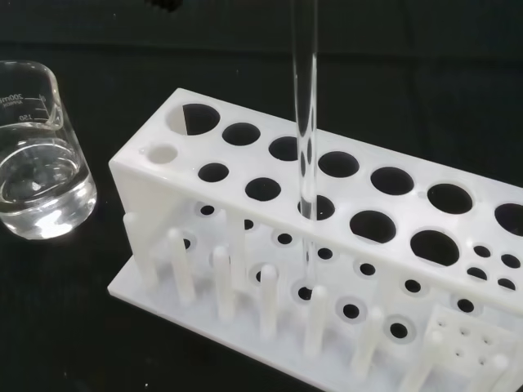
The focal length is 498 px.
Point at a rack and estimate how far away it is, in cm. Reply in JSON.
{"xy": [156, 196], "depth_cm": 28.2}
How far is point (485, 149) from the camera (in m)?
0.393
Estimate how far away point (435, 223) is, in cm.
23.2
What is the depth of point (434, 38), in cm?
49.3
